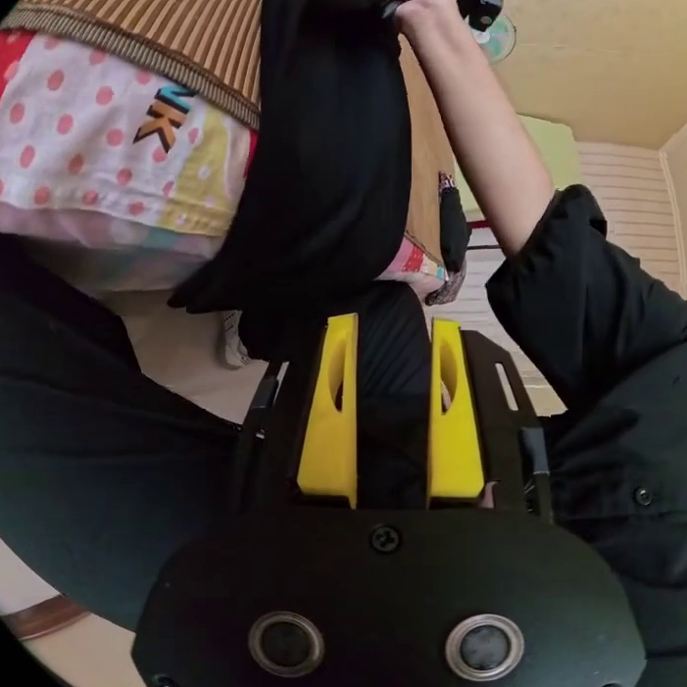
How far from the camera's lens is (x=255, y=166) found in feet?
0.603

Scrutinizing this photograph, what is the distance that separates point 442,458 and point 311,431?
0.122ft

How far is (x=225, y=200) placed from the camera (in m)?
0.189

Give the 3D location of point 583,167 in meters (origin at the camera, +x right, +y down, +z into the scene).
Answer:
(2.261, -1.736, 1.642)

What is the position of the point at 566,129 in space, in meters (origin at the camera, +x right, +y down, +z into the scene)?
(1.898, -1.930, 1.434)

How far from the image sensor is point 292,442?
76 mm

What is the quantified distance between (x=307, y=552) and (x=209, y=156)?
216 mm

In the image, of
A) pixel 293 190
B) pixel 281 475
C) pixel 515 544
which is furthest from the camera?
pixel 293 190

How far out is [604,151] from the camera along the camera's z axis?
1.477m

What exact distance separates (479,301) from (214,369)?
2372mm

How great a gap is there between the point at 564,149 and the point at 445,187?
193.9 cm

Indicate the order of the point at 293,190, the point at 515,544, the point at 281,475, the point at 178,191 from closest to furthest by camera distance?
the point at 515,544 → the point at 281,475 → the point at 178,191 → the point at 293,190

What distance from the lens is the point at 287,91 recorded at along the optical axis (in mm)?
161

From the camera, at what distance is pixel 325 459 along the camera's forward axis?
0.071 m

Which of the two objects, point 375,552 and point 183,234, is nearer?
point 375,552

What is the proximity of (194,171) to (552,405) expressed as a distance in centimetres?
178.4

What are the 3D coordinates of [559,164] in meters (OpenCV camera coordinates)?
(1.768, -1.542, 1.544)

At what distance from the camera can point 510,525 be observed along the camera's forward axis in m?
0.044

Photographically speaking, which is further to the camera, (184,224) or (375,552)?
(184,224)

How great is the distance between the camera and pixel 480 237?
226.1 cm

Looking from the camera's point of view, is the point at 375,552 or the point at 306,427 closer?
the point at 375,552

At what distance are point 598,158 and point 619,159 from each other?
10.73 inches

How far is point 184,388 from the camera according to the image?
2.734 ft
